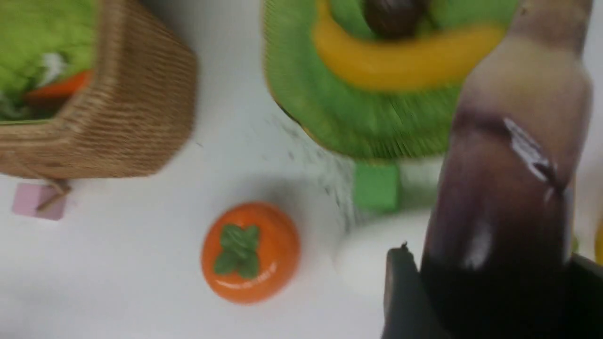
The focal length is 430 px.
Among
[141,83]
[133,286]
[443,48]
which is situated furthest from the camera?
[133,286]

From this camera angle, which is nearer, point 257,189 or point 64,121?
point 64,121

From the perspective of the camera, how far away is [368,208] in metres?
0.377

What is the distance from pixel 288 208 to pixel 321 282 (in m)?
0.075

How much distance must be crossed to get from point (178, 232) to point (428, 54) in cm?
29.3

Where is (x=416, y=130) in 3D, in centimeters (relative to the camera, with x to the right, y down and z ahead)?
(9.0, -4.0, 36.3)

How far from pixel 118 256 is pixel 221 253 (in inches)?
6.70

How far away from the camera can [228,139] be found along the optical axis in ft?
1.453

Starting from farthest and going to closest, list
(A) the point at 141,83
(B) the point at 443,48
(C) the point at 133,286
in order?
(C) the point at 133,286, (A) the point at 141,83, (B) the point at 443,48

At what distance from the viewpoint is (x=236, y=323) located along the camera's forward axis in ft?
1.303

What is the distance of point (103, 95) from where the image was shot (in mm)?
345

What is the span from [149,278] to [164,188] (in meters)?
0.094

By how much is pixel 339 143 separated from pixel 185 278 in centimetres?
20.7

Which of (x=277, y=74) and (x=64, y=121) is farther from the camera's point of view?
(x=277, y=74)

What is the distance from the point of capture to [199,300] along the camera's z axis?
415 millimetres

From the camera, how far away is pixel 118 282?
45.1 centimetres

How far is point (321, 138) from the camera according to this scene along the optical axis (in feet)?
1.198

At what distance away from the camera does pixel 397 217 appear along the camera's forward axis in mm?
323

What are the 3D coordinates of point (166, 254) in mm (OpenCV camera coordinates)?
(-148, 79, 439)

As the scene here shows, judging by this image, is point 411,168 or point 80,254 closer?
point 411,168

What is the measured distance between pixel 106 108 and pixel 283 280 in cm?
20.3

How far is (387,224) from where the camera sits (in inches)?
12.75

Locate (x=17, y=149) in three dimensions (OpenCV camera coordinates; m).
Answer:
(-0.255, -0.024, 0.374)
